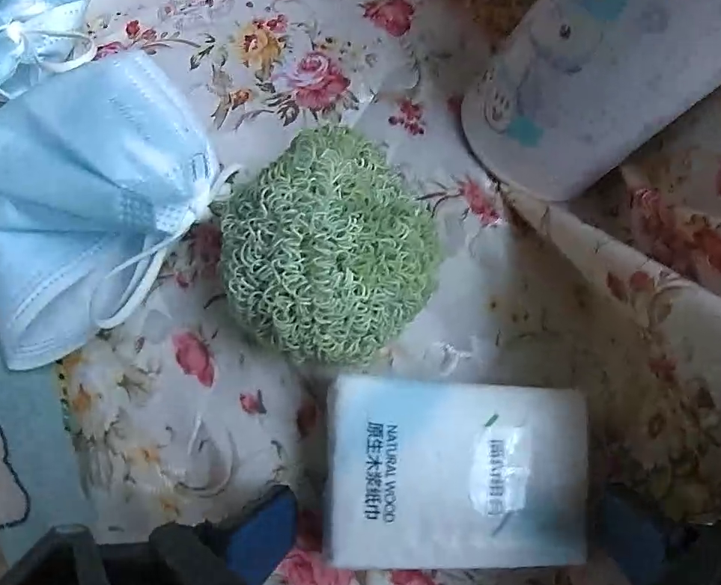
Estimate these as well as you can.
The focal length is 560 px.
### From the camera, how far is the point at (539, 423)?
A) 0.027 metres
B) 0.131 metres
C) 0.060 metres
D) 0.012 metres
B

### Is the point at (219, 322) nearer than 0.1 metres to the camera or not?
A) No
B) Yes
A

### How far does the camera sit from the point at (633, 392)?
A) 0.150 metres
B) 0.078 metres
A

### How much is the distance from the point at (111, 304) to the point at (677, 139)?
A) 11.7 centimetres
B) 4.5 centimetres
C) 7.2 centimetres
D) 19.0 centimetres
D

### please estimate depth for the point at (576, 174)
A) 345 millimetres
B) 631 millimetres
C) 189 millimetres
C

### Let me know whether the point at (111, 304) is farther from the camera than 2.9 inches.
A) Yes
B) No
A

